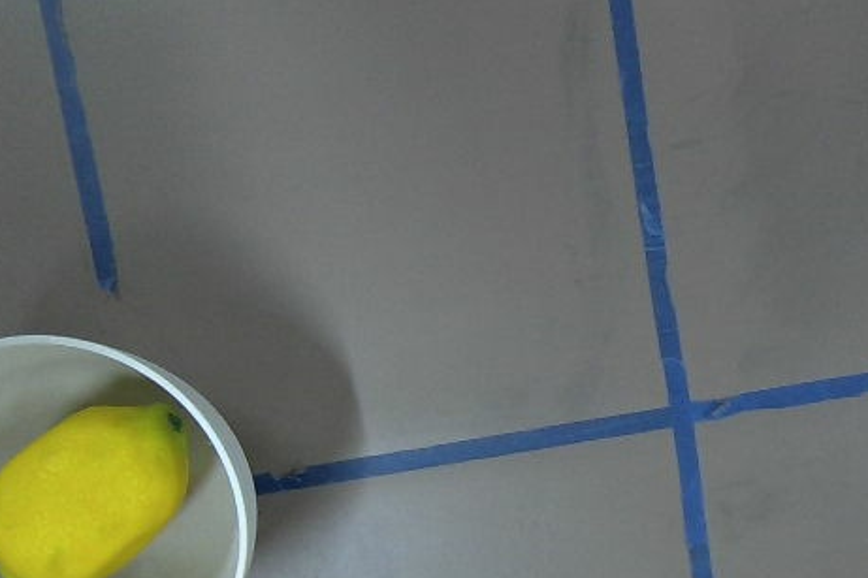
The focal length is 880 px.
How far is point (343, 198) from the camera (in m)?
0.421
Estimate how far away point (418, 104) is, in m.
0.416
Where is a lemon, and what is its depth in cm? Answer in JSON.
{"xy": [80, 501], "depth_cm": 37.9}
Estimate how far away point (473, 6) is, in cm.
41.1
